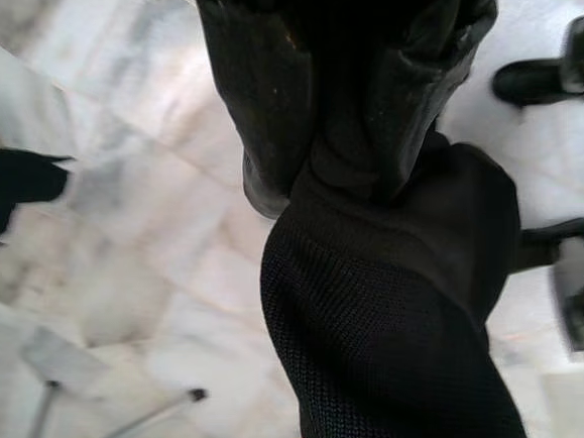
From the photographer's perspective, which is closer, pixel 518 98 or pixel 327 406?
pixel 327 406

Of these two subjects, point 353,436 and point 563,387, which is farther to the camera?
point 563,387

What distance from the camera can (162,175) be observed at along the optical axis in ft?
2.802

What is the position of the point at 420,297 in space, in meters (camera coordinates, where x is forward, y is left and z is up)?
(0.078, -0.025, -0.015)

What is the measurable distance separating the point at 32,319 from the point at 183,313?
0.441m

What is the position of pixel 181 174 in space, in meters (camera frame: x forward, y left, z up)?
(0.842, 0.233, 0.093)

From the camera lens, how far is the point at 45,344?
1027 mm

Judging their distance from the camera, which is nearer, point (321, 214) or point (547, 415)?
point (321, 214)

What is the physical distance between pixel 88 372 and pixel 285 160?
1.138 metres

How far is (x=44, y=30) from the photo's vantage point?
86.2cm

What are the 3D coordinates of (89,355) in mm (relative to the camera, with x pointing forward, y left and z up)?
(994, 510, -344)

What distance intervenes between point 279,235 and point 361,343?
0.025 meters

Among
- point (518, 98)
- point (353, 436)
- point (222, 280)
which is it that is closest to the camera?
point (353, 436)

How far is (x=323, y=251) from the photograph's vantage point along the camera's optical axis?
0.075 meters

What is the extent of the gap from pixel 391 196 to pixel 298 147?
0.077 ft

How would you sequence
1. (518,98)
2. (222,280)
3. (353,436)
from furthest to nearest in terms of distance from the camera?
(222,280) > (518,98) > (353,436)

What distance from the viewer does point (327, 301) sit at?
75 mm

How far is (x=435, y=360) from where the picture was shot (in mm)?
76

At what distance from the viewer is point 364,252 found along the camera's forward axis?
75 millimetres

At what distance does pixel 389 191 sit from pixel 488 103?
0.674m

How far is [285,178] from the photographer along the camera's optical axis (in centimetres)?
8.2

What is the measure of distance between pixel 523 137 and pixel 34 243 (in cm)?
107.6

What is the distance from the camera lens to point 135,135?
0.851 m
